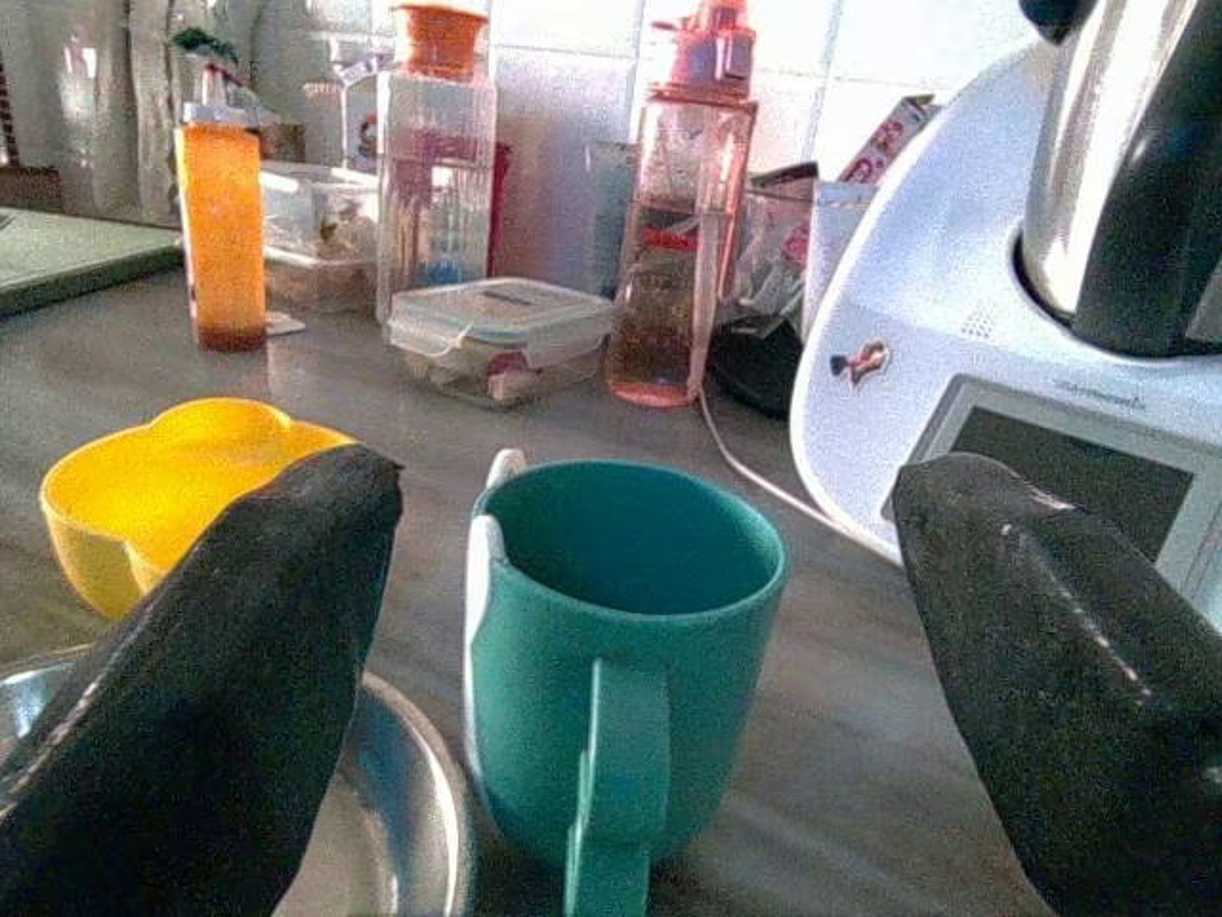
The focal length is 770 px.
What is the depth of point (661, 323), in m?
0.56
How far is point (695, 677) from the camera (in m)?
0.17
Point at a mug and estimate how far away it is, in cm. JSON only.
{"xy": [623, 640], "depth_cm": 16.2}
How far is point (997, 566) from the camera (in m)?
0.07
